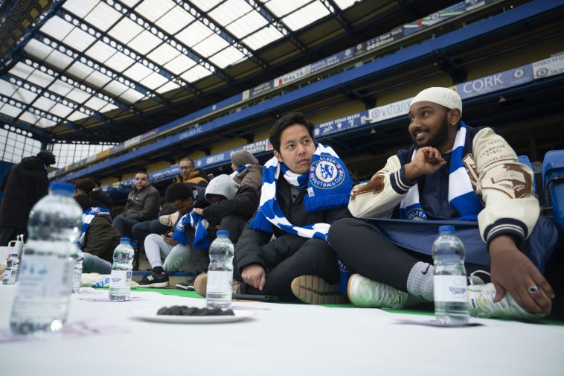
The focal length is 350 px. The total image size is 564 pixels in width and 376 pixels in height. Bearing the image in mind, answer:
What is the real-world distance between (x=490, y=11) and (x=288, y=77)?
18.7ft

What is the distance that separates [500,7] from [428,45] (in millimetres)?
1518

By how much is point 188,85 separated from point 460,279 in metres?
14.9

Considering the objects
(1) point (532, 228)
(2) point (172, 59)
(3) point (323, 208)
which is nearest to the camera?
(1) point (532, 228)

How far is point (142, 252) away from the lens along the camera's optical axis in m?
5.08

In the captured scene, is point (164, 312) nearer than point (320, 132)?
Yes

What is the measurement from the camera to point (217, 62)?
13.1 metres

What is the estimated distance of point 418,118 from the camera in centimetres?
160

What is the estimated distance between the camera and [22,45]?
40.9 feet

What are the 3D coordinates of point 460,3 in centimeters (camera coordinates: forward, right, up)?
(779, 400, 413)

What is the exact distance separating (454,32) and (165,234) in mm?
7464

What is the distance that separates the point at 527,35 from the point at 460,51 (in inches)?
52.9

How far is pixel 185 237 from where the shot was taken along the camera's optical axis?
3.14 metres

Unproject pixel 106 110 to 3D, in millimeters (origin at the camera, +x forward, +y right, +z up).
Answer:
(16812, -8458, 3735)

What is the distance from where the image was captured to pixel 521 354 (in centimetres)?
57

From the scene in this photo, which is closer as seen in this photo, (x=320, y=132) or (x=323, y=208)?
(x=323, y=208)

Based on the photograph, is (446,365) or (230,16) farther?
(230,16)

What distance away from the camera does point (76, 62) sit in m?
13.2

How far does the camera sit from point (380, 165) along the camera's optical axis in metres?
10.3

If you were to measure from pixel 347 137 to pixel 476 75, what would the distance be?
339 cm

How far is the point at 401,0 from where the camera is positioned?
9.73m

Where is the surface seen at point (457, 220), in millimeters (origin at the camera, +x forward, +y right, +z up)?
(1286, 650, -121)

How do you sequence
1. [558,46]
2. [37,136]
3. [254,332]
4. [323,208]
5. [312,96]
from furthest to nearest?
[37,136]
[312,96]
[558,46]
[323,208]
[254,332]
